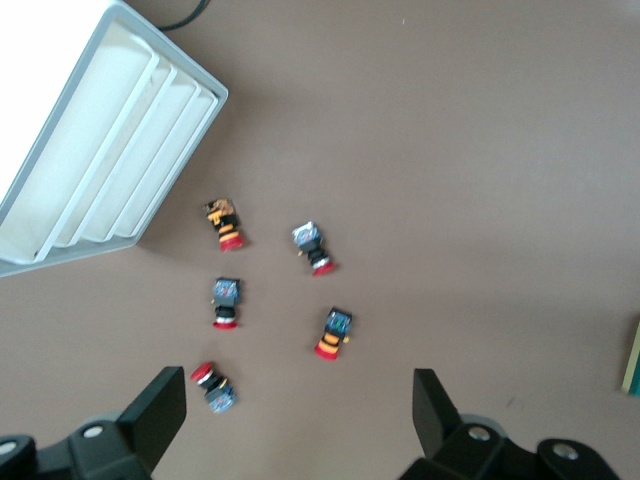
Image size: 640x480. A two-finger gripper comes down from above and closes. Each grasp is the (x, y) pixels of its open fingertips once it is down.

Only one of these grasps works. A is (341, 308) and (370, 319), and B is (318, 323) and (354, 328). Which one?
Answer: B

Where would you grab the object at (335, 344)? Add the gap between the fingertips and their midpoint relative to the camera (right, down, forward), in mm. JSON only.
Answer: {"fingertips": [[318, 326], [350, 339]], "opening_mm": 54, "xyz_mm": [18, 139, 611]}

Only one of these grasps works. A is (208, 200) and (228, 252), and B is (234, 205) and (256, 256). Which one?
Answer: A

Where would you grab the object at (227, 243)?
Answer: [[206, 228], [248, 218]]

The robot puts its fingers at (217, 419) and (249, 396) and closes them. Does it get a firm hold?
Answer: No

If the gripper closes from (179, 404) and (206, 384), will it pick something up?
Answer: No

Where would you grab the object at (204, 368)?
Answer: [[203, 394], [228, 375]]

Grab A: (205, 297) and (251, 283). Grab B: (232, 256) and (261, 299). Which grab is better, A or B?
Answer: A

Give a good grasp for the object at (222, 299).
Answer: [[211, 300], [245, 303]]

